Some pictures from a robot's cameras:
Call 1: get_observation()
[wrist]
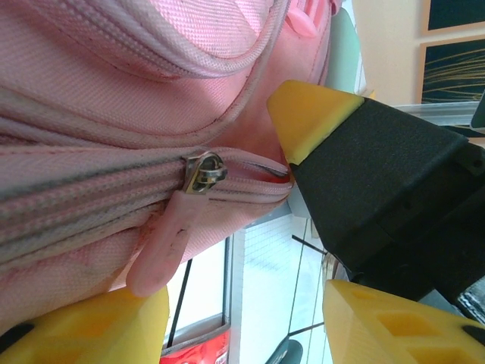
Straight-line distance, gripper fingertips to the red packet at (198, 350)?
9.4 cm.
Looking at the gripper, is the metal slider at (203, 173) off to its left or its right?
Left.
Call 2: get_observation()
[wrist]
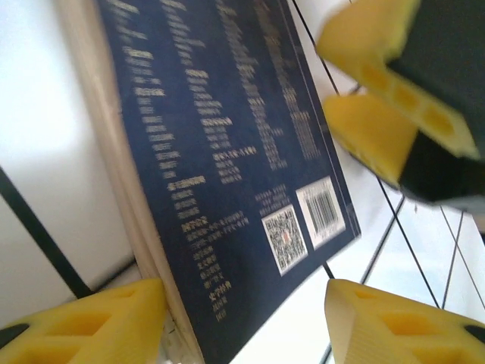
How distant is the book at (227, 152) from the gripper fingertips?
5.5 cm.
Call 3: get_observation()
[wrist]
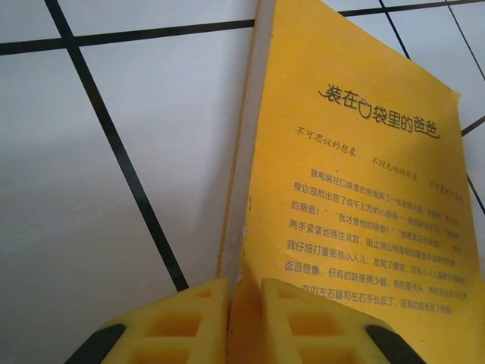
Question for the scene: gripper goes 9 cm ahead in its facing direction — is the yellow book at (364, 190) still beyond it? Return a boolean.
False
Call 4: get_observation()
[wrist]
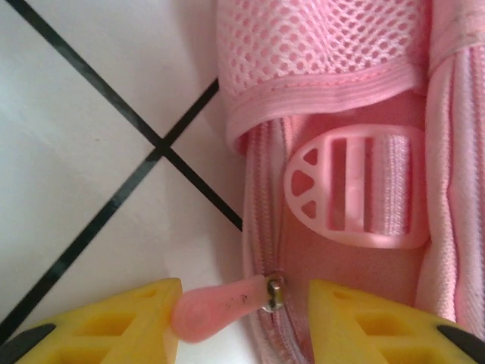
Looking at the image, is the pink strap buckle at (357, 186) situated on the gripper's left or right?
Right.
